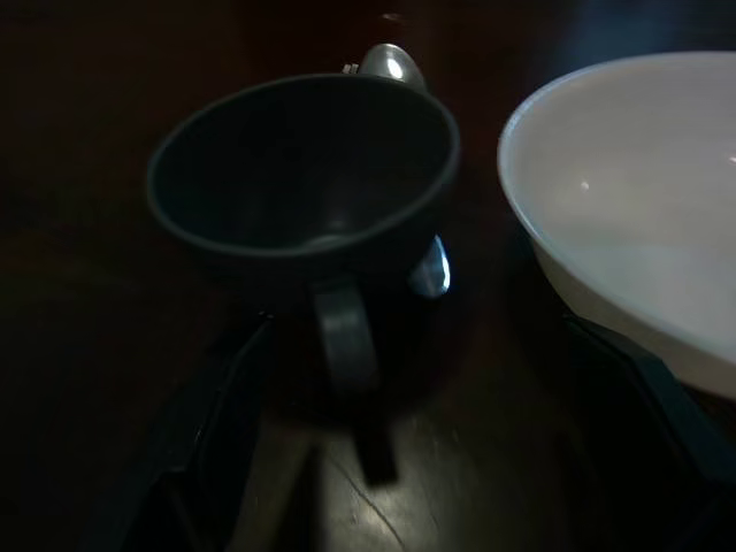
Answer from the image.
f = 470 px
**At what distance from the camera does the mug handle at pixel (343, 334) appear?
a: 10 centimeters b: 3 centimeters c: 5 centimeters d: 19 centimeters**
a

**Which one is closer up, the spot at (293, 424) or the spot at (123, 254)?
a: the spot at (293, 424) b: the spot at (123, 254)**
a

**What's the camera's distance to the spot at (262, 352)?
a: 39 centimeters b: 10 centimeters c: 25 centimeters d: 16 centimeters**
b

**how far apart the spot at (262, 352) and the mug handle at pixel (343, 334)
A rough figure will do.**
2 centimeters

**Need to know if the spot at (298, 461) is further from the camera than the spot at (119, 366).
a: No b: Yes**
a

